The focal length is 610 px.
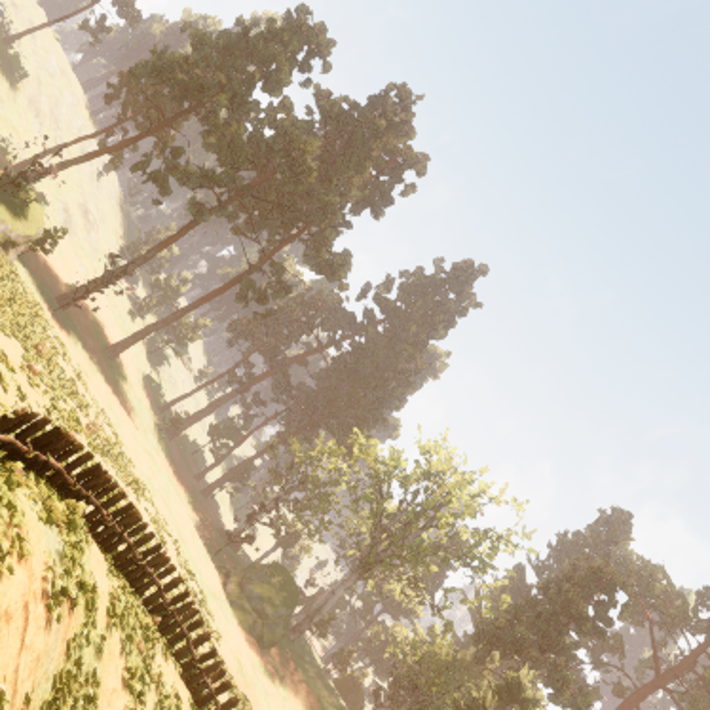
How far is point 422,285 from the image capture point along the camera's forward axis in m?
74.6

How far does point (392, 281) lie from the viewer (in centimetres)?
7380

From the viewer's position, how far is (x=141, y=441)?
1846 inches

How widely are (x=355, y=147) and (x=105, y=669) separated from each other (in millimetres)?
46345

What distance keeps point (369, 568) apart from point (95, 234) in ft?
167

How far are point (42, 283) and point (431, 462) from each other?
36756 mm

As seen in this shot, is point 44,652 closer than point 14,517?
No

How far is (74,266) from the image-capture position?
61.1 meters

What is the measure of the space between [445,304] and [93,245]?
44.1 metres

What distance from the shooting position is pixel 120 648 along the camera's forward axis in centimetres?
1587

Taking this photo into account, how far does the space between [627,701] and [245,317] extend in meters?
52.5

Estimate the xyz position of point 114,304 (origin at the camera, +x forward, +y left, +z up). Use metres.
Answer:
(70.06, 29.03, 6.24)

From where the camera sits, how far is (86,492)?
13701 mm

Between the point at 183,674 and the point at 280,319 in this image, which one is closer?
the point at 183,674

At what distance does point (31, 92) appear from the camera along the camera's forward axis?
220 feet

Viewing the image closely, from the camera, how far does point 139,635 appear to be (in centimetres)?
1724

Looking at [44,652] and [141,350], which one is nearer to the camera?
[44,652]

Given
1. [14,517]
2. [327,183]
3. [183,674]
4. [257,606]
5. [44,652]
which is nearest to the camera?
[14,517]

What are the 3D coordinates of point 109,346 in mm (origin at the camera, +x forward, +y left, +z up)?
(54091, 22776, 958)

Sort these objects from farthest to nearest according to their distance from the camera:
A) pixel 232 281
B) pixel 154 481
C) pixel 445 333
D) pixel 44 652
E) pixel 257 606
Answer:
pixel 445 333
pixel 232 281
pixel 257 606
pixel 154 481
pixel 44 652

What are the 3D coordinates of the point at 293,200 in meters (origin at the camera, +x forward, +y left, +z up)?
(52.29, 5.58, 13.93)

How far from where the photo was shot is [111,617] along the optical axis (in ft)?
50.3

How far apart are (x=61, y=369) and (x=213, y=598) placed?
17.8 m
